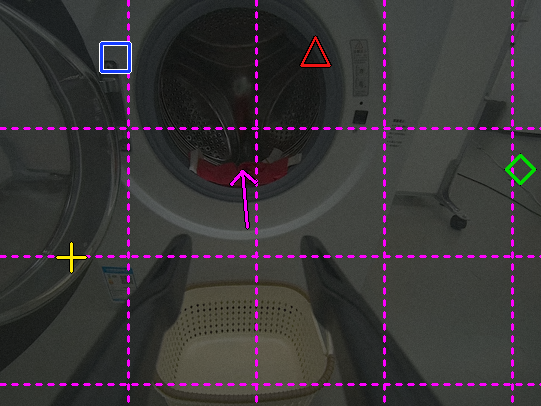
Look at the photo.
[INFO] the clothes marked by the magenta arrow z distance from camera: 533 mm
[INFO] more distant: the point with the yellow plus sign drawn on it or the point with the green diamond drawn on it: The point with the green diamond drawn on it
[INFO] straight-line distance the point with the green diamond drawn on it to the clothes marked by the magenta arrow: 2032 mm
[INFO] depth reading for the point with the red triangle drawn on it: 387 mm
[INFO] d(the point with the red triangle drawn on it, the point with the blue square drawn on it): 281 mm
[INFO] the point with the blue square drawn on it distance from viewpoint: 361 mm
